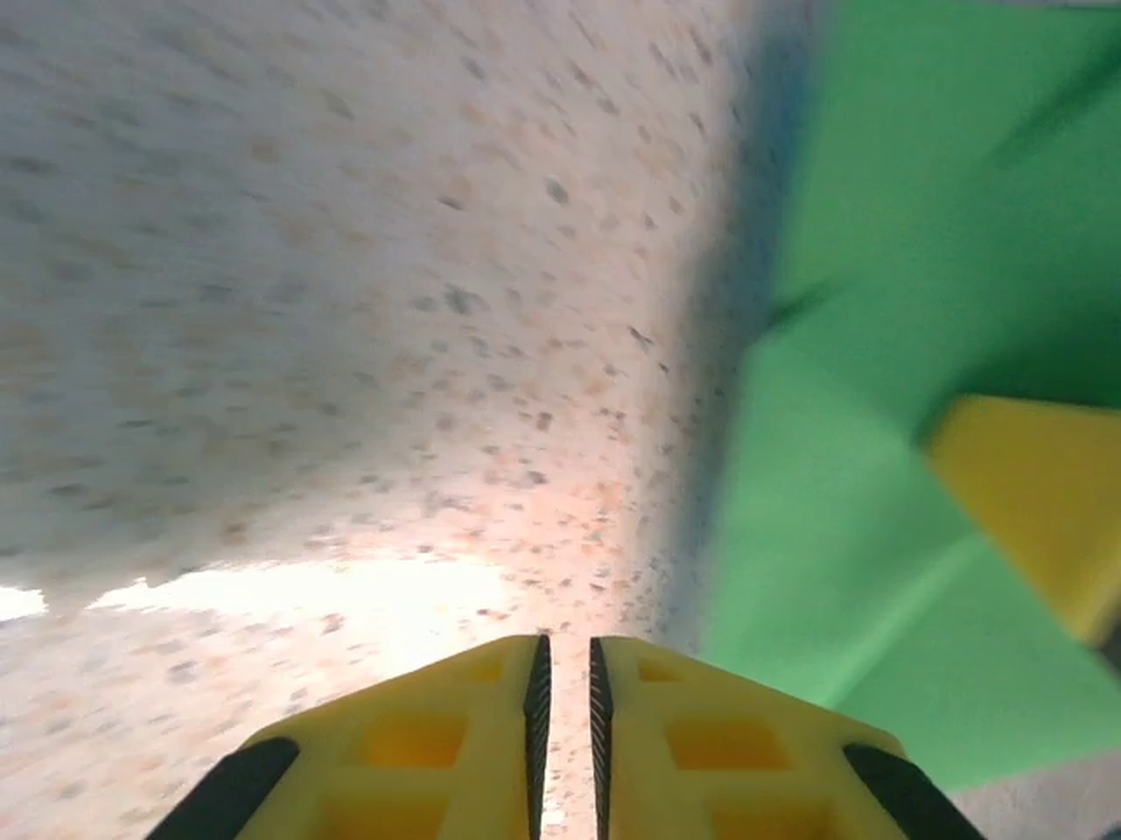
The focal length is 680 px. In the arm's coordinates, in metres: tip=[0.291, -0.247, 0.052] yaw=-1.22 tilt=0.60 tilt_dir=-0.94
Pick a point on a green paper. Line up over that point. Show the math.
Green paper: at (951, 254)
Where the gripper would land: (444, 541)
Error right in the picture ≈ 0.076 m
Error up in the picture ≈ 0.052 m
Picture right, in the arm's axes = (cos(yaw), sin(yaw)) = (cos(-1.22), sin(-1.22)) = (0.344, -0.939)
Picture up, in the arm's axes = (-sin(yaw), cos(yaw)) = (0.939, 0.344)
Move = error right × picture right + error up × picture up = 0.076 × (0.344, -0.939) + 0.052 × (0.939, 0.344) = (0.075, -0.053) m
New position = tip + move = (0.291, -0.247) + (0.075, -0.053) = (0.366, -0.300) m
Distance to move = √(0.075² + (-0.053)²) = 0.092 m
Lined up to begin with (within 0.02 m)? 0.092 ≥ 0.02, so no
